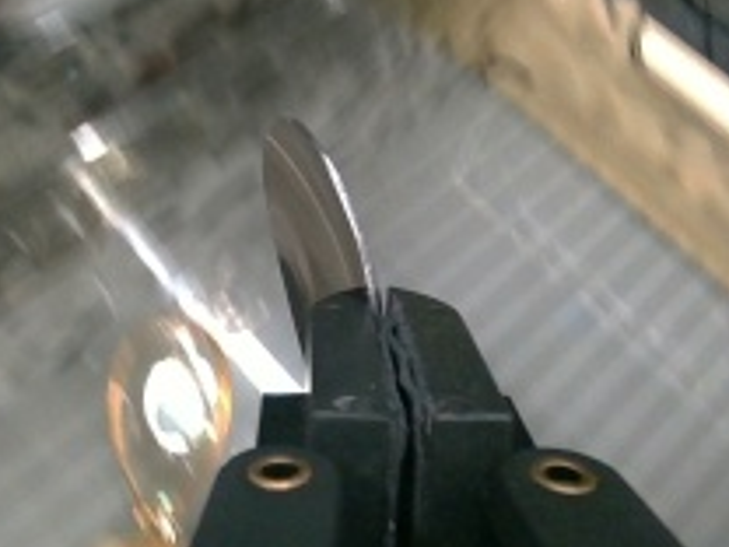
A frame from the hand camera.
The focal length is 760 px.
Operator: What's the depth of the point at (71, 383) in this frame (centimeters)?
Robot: 18.2 centimeters
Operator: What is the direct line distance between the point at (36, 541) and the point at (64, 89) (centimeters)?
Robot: 12.9 centimeters
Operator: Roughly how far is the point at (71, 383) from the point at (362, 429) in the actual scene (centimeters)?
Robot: 12.9 centimeters
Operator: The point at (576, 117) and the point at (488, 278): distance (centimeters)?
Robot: 6.4 centimeters
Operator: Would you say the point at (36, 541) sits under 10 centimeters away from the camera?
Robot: no
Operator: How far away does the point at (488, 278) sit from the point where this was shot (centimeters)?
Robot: 21.8 centimeters
